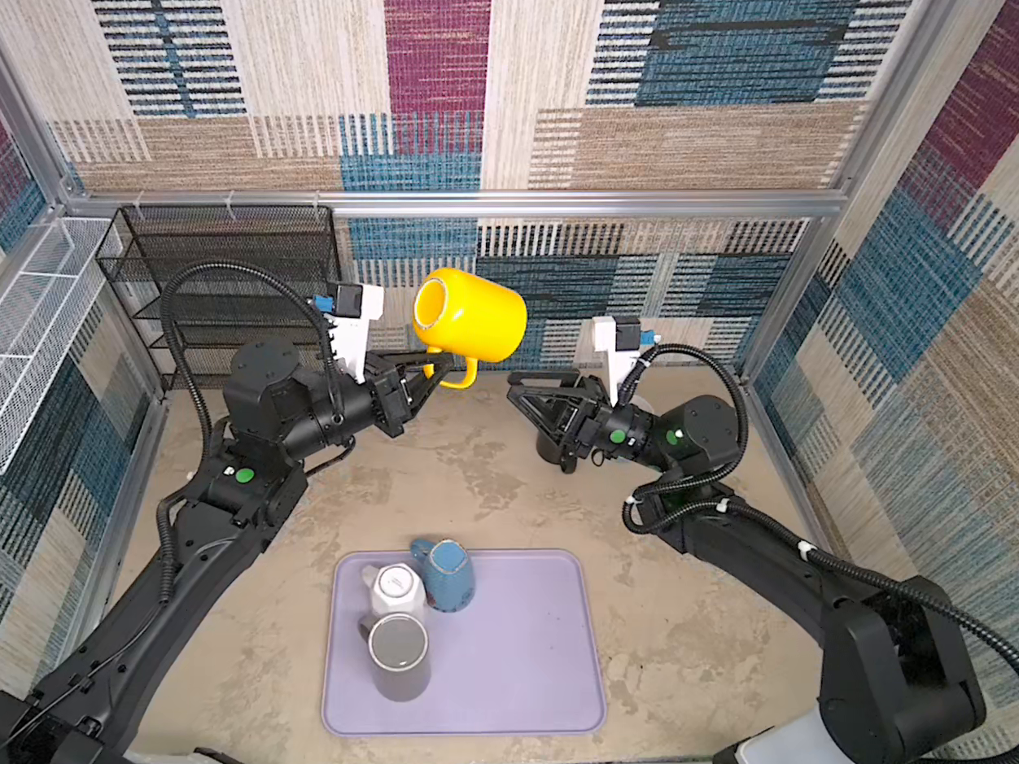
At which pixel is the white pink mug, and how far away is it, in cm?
(397, 587), 83.2 cm
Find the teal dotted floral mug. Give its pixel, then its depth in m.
(446, 567), 0.853 m
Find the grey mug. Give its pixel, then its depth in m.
(397, 643), 0.780 m
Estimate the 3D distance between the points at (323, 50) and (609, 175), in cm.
45.3
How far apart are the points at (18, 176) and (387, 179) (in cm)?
52.6
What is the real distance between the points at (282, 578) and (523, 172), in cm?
73.2
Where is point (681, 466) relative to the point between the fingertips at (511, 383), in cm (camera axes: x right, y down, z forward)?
16.8, 8.9, -4.7
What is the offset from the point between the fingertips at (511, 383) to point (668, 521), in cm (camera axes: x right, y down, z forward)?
15.6, 14.6, -4.4
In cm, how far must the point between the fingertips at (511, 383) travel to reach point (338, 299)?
21.9
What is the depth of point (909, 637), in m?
0.493
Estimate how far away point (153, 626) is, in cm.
44.5
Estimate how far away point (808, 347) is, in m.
1.087
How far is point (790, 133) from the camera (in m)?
0.909
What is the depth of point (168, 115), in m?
0.864
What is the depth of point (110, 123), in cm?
87.2
